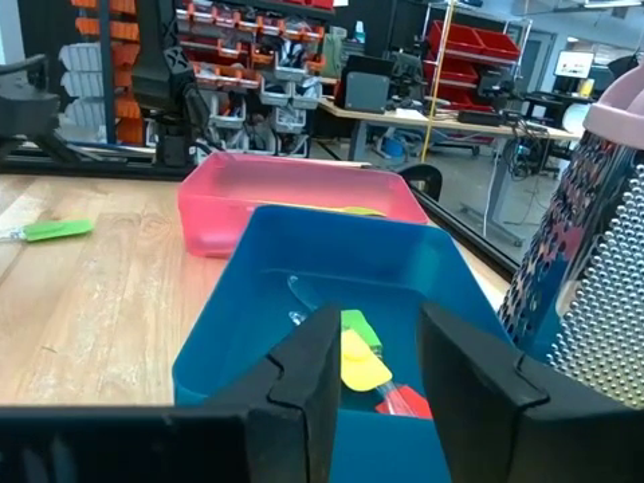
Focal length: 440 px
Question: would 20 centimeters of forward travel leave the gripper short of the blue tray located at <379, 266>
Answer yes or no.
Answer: Yes.

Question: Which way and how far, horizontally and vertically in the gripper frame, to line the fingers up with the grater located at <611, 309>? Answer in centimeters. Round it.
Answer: right 14, down 6

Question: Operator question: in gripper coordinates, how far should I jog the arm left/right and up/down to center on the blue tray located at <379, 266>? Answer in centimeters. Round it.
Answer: right 3, down 12

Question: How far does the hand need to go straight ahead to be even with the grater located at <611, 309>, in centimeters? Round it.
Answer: 11

